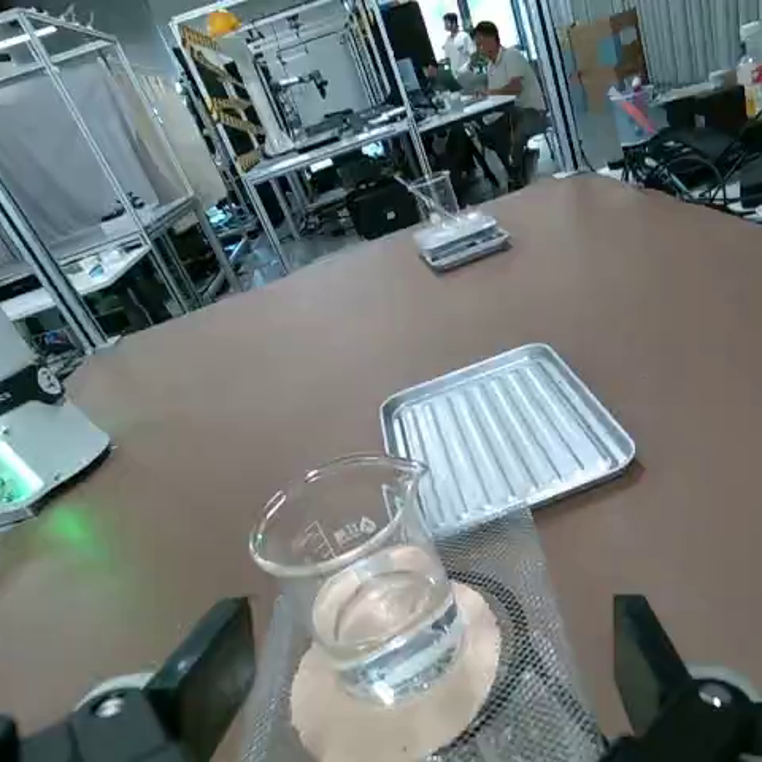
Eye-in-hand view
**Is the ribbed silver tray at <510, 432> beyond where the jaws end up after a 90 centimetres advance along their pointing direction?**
Nope

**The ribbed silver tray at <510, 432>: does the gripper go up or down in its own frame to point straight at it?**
Down

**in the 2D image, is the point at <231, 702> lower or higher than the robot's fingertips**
Lower

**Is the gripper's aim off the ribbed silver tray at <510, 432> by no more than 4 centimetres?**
Nope

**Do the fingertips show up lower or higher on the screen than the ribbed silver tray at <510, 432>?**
Lower

